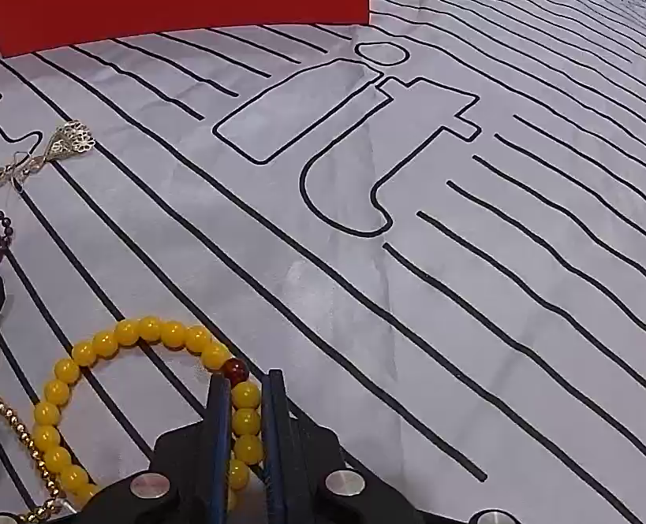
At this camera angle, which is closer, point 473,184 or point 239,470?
point 239,470

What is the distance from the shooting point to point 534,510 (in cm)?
10.7

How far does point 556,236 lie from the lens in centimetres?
15.7

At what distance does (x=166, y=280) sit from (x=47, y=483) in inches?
2.86

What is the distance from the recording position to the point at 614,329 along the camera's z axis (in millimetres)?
136

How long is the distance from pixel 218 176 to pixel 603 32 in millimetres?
259

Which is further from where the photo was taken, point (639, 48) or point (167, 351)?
point (639, 48)

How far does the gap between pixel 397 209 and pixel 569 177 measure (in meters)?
0.07

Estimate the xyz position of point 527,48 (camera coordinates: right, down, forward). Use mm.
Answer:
(113, -112, 228)

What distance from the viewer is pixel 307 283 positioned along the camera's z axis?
14.8 centimetres

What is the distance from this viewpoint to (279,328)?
13.9 centimetres

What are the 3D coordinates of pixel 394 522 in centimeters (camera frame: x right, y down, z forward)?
(1.2, 4.0, 6.7)

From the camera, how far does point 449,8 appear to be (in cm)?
25.1

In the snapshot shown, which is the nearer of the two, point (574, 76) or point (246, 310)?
point (246, 310)

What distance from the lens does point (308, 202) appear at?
166mm

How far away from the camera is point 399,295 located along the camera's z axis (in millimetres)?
145

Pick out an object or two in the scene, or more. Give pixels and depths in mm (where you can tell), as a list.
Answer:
- yellow bead bracelet [119, 395]
- striped bedsheet [521, 293]: 144 mm
